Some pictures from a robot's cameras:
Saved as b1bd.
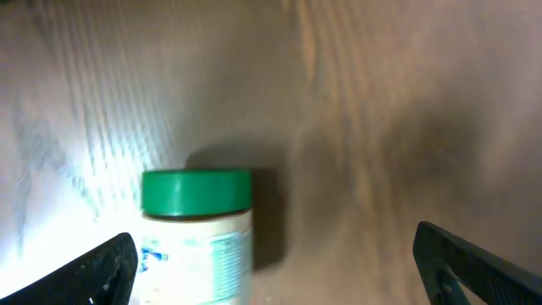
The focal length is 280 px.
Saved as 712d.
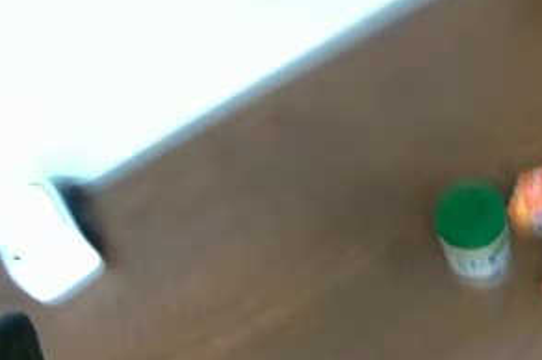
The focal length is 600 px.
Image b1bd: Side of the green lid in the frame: left.
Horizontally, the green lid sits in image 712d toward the right.
